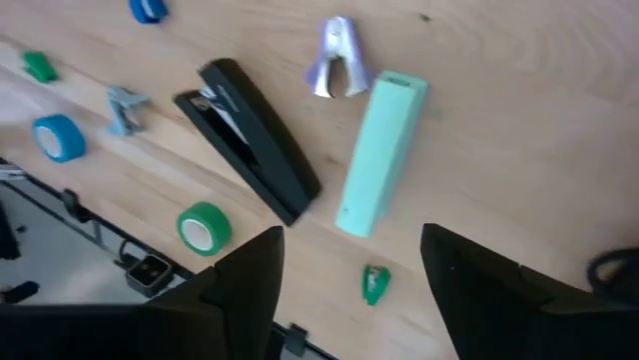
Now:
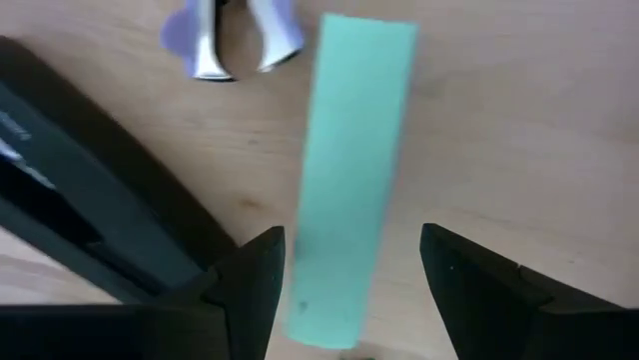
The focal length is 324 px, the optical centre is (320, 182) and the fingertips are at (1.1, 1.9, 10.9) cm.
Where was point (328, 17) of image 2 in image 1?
[380, 79]
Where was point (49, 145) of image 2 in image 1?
[246, 118]
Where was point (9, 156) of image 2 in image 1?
[228, 121]
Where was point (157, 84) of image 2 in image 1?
[295, 91]
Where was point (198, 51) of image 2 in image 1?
[318, 83]
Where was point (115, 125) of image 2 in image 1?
[273, 110]
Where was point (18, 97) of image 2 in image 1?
[238, 93]
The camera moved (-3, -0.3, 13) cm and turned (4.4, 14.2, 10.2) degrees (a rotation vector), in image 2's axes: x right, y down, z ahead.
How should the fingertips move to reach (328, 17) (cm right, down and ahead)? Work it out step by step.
Match in image 1: (380, 79)
Lens distortion: small
Without the rotation = (380, 79) rotated by (-4.4, -14.2, -10.2) degrees = (283, 105)
Disparity in y = 105 - 17 = 88 px
Pixels from centre = 105 - 182 = -77 px
Depth = (focal length * move down - pixels from centre * move ahead) / disparity = (324 * (-0.3) - (-77) * 13) / 88 = (-97.2 - (-1001)) / 88 = 903.8 / 88 = 10.3 cm
Right of the camera = (x - centre x) * depth / focal length = (328 - 320) * 10.3 / 324 = 0.3 cm
Down from the camera = (y - centre y) * depth / focal length = (17 - 182) * 10.3 / 324 = -5.2 cm
From the fingertips = (right, down, depth) - fingertips = (0.3, -5.2, 10.3) - (1.1, 1.9, 10.9) = (-0.8, -7.1, -0.6) cm
Between the fingers? no
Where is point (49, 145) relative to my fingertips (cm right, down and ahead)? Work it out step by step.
Match in image 1: (246, 118)
Lens distortion: small
Without the rotation = (246, 118) rotated by (-4.4, -14.2, -10.2) degrees = (147, 161)
Disparity in x = 147 - 49 = 98 px
Pixels from centre = 147 - 320 = -173 px
Depth = (focal length * move right - pixels from centre * move ahead) / disparity = (324 * (-3) - (-173) * 13) / 98 = (-972 - (-2249)) / 98 = 1277 / 98 = 13.0 cm
Right of the camera = (x - centre x) * depth / focal length = (49 - 320) * 13.0 / 324 = -10.9 cm
Down from the camera = (y - centre y) * depth / focal length = (145 - 182) * 13.0 / 324 = -1.5 cm
From the fingertips = (right, down, depth) - fingertips = (-10.9, -1.5, 13.0) - (1.1, 1.9, 10.9) = (-12.0, -3.4, 2.1) cm
Between the fingers? no
